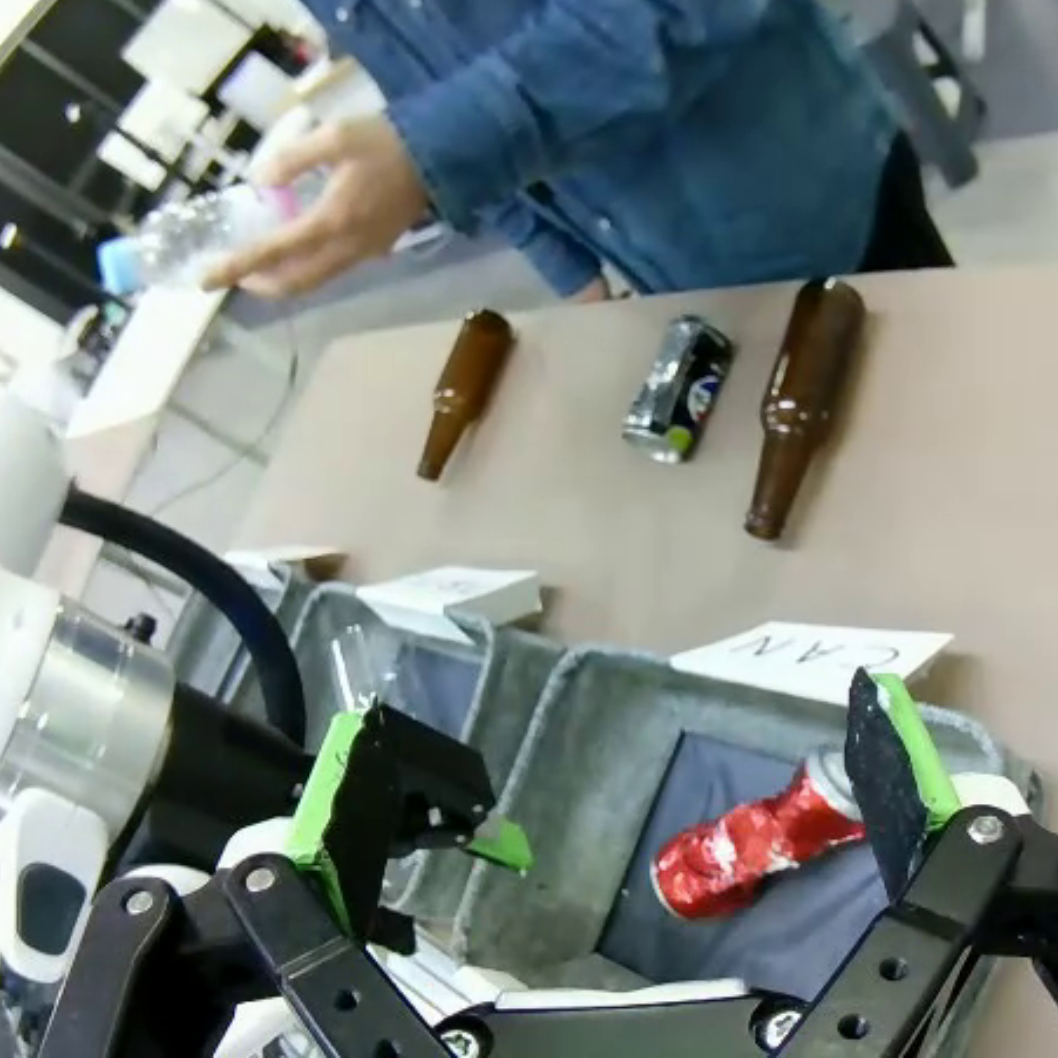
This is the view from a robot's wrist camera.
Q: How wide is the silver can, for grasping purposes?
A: About 5.4 cm
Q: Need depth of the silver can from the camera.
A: About 66.1 cm
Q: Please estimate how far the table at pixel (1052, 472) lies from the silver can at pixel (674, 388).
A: About 29.7 cm
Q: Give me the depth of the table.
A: About 46.9 cm
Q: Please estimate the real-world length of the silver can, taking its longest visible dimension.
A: About 11.3 cm
